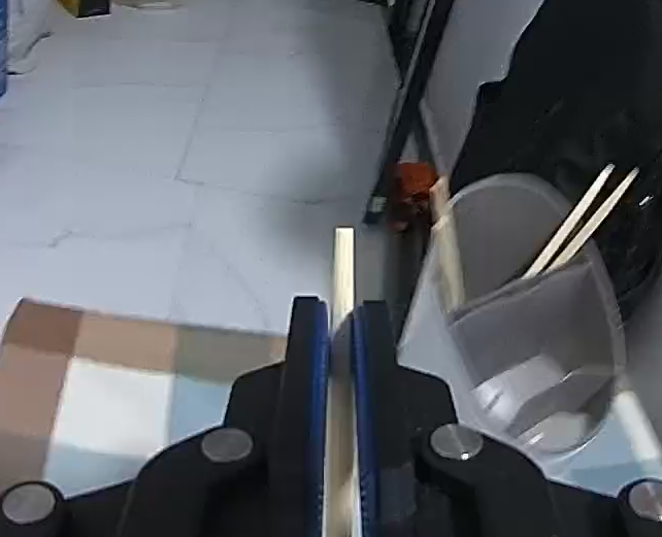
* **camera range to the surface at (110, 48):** 158 centimeters
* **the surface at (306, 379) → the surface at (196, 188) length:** 118 centimeters
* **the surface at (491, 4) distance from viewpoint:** 117 centimeters
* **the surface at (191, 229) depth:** 114 centimeters
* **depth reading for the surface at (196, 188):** 123 centimeters
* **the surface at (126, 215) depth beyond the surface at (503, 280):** 79 centimeters
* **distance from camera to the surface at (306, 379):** 9 centimeters
